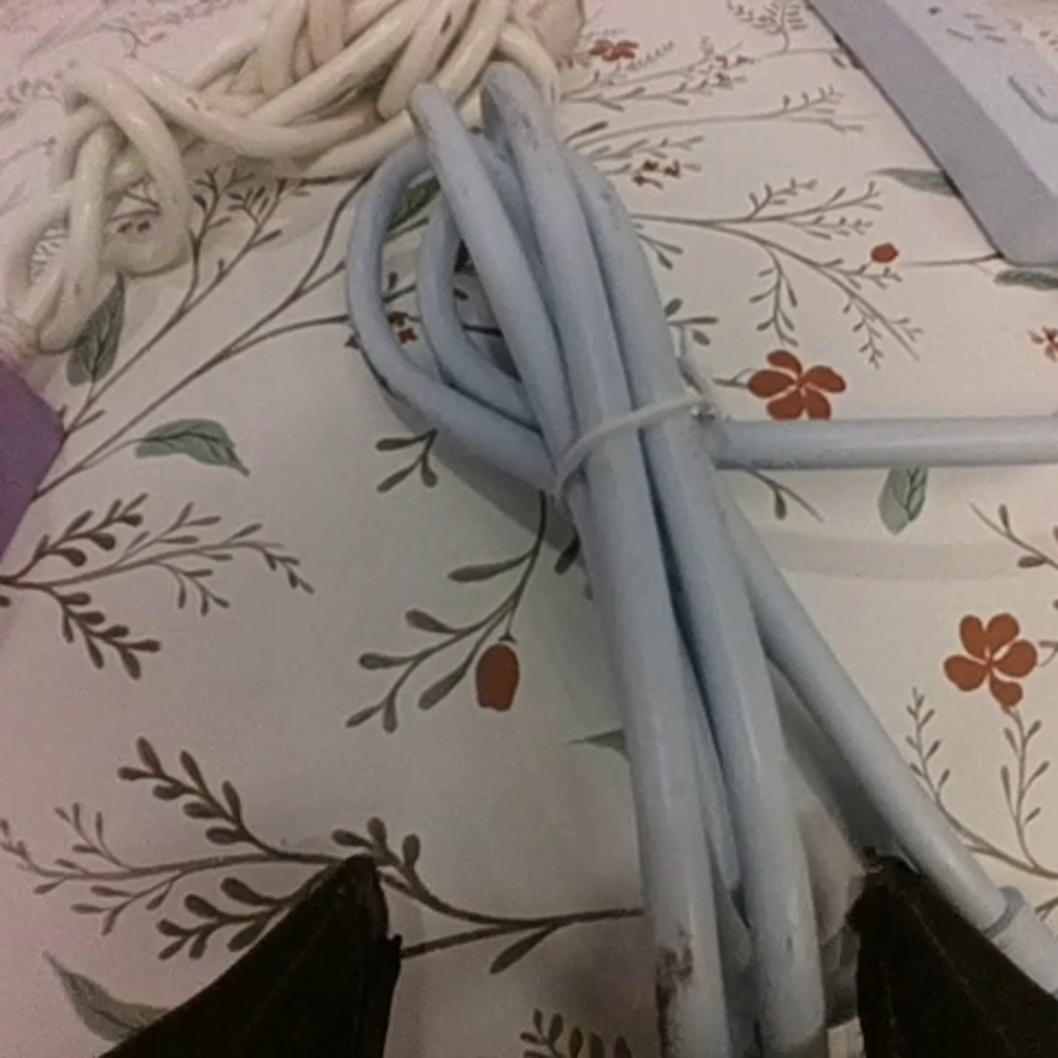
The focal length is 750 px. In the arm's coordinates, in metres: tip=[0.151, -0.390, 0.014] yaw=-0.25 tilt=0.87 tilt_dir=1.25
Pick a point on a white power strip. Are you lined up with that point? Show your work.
White power strip: pixel (1021, 148)
Going straight down, the gripper lands at: (624, 906)
Error right in the image ≈ 0.092 m
Error up in the image ≈ 0.147 m
Image right, in the arm's axes = (cos(yaw), sin(yaw)) = (cos(-0.25), sin(-0.25)) = (0.969, -0.247)
Image up, in the arm's axes = (-sin(yaw), cos(yaw)) = (0.247, 0.969)
Move = error right × image right + error up × image up = 0.092 × (0.969, -0.247) + 0.147 × (0.247, 0.969) = (0.125, 0.120) m
New position = tip + move = (0.151, -0.390) + (0.125, 0.120) = (0.276, -0.270) m
Distance to move = √(0.125² + 0.120²) = 0.173 m
Lined up (within 0.02 m)? 0.173 ≥ 0.02, so no
